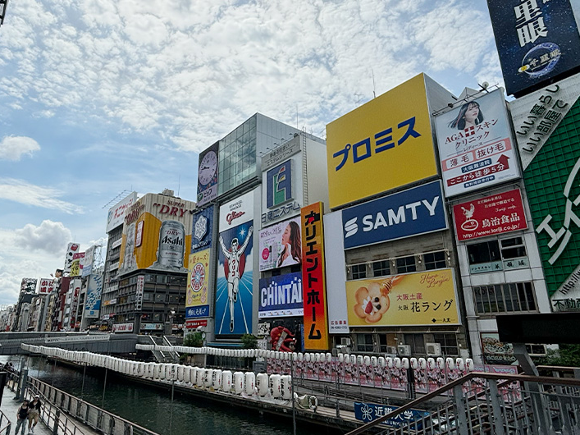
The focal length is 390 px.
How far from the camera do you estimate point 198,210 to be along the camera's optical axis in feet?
202

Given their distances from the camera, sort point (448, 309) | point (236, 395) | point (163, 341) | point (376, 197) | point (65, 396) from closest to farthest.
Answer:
point (65, 396)
point (236, 395)
point (448, 309)
point (376, 197)
point (163, 341)

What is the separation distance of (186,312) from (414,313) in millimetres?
36455

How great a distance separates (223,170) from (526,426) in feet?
190

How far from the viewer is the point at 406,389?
2234 cm

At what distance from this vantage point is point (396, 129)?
36389 millimetres

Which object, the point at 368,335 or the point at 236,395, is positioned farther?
the point at 368,335

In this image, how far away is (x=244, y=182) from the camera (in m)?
54.8

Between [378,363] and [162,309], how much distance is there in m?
59.8

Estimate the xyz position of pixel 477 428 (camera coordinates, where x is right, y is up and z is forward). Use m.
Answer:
(2.80, -3.19, 6.19)

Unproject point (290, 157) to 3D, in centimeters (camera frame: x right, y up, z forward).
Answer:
(-18, 705, 4690)

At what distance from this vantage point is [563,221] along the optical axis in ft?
85.4

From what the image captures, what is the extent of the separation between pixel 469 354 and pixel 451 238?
8320mm

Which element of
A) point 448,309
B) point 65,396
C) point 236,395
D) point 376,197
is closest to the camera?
point 65,396

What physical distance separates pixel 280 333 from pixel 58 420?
1128 inches

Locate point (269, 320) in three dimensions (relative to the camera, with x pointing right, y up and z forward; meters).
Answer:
(-2.45, -11.51, 43.91)

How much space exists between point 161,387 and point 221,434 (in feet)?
47.0

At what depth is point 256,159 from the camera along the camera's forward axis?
2169 inches

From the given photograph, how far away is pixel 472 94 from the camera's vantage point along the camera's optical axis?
34621 mm

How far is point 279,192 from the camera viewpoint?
46.4m

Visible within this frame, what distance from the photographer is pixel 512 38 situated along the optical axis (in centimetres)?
3181

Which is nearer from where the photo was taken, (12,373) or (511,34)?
(12,373)

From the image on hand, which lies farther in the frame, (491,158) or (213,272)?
(213,272)
